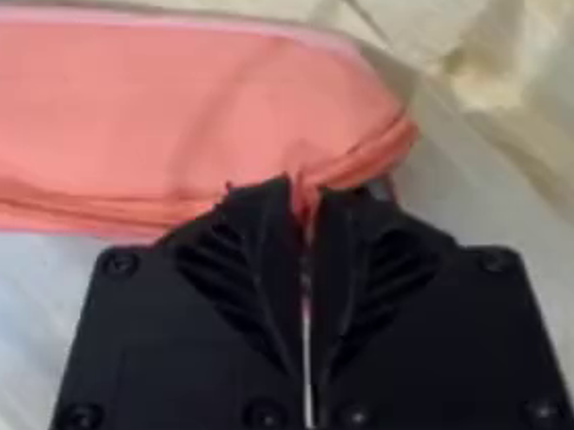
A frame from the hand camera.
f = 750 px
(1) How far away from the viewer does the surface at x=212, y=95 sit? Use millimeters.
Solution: 242 mm.
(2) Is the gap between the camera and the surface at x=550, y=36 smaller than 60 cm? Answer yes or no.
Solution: Yes.
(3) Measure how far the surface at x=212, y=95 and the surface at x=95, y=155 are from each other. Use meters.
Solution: 0.042 m.
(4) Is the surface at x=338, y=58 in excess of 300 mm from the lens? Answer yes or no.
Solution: No.
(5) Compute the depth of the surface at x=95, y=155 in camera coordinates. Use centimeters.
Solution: 24.1 cm.
